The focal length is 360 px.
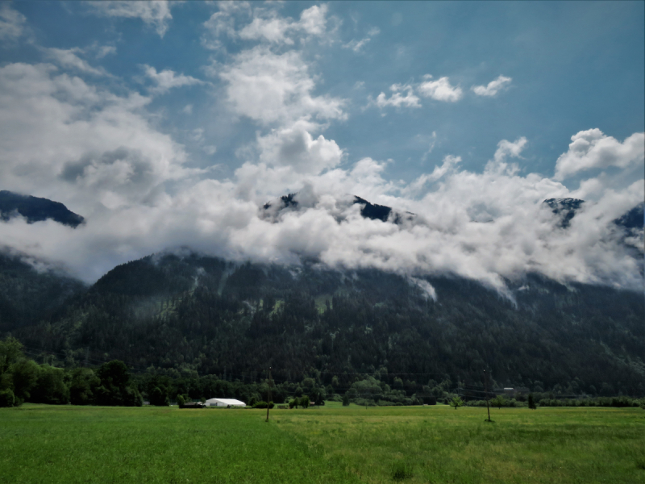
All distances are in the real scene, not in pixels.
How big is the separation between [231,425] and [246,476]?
3961 cm

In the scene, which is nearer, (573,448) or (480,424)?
(573,448)

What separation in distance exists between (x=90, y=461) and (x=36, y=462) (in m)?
3.20

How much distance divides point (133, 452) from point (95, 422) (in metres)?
33.6

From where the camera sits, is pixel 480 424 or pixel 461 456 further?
pixel 480 424

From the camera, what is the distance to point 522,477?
24.4 m

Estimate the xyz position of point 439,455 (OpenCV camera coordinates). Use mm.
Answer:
(10267, 18793, 31812)

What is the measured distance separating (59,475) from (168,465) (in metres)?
6.64

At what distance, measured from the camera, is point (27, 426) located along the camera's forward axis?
45.6m

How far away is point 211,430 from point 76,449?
2218 cm

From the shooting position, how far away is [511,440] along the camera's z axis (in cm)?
4172

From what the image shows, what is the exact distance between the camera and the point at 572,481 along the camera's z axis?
75.6ft

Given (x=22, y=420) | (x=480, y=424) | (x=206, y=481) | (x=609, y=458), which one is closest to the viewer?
(x=206, y=481)

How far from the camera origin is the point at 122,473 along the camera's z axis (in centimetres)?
2261

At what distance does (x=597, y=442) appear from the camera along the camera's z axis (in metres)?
38.6

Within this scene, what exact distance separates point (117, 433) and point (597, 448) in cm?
5076

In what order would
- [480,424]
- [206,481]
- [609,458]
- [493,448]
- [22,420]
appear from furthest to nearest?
1. [480,424]
2. [22,420]
3. [493,448]
4. [609,458]
5. [206,481]

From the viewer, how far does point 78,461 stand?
84.6ft

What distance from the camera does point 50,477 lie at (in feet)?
69.7

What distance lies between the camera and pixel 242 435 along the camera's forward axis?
4538 centimetres

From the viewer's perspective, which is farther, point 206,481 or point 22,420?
point 22,420

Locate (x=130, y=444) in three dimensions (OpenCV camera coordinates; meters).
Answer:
(-18.23, 19.14, 34.22)

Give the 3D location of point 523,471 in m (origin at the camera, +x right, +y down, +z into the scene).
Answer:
(14.54, 16.58, 26.09)
